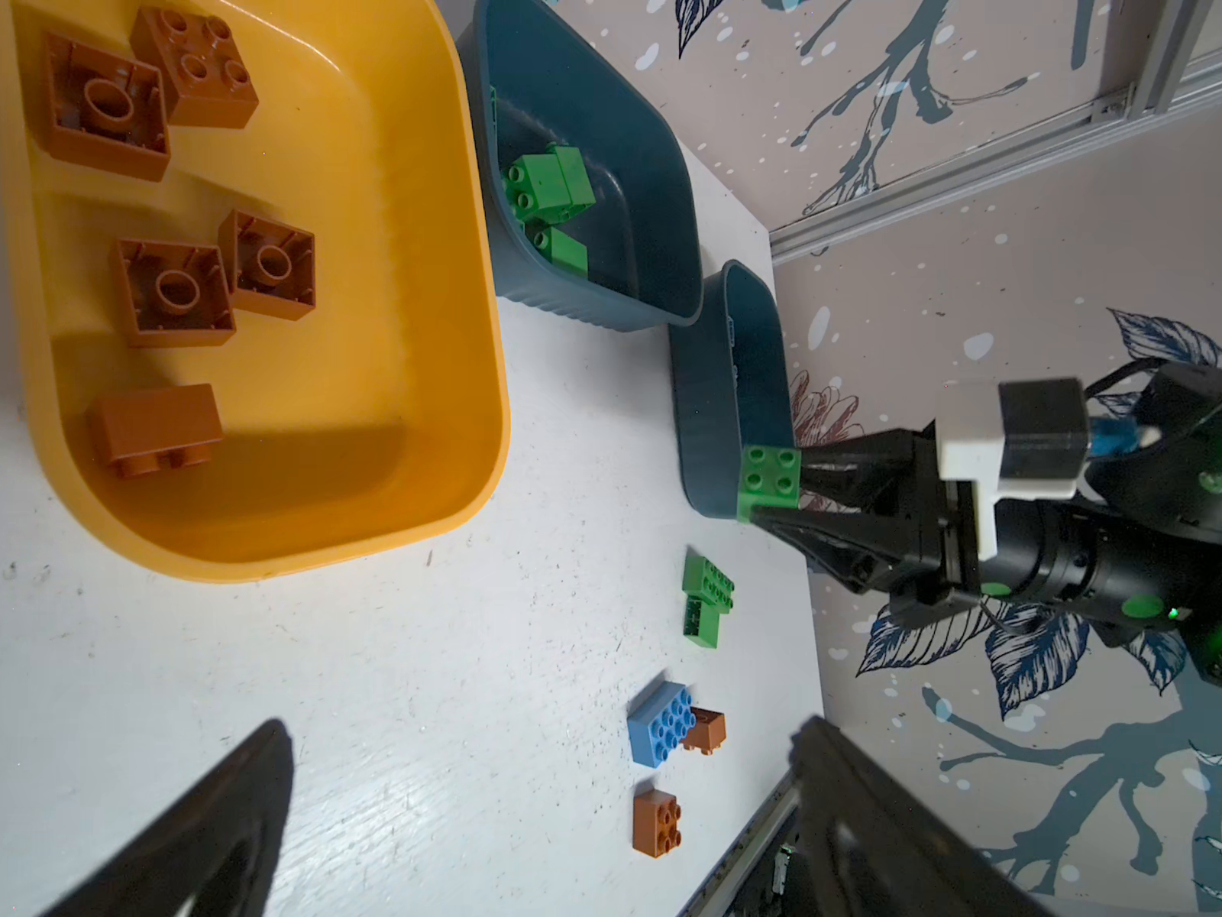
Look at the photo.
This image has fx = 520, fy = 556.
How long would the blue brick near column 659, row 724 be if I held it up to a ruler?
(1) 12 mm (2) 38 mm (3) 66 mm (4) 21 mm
3
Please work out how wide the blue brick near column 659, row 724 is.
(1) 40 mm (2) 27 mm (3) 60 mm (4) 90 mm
1
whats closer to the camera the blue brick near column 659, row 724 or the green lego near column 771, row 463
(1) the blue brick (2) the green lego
2
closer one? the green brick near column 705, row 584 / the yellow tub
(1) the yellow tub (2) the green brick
1
